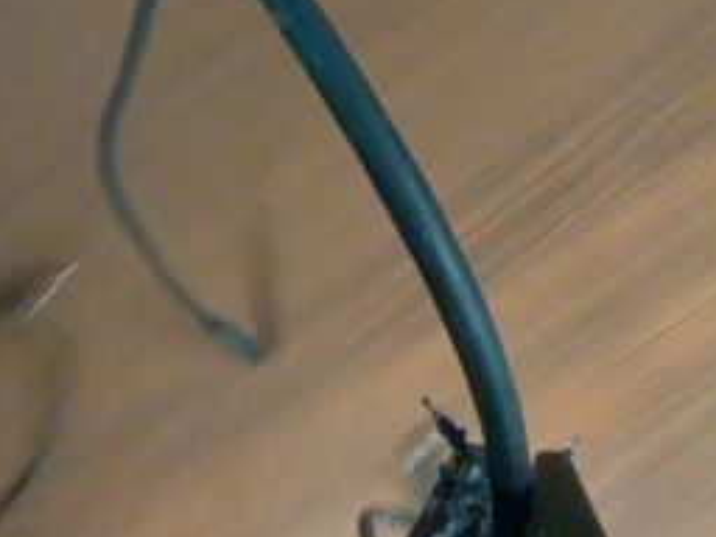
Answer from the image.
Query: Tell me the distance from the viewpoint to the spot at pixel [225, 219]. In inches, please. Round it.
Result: approx. 17 in
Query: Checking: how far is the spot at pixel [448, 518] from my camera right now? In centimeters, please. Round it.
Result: approx. 8 cm
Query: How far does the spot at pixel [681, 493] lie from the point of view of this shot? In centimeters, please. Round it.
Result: approx. 39 cm
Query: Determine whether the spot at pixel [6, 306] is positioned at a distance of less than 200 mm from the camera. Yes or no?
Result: no
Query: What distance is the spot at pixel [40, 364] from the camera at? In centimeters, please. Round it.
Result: approx. 46 cm
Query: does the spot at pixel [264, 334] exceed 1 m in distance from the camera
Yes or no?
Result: no
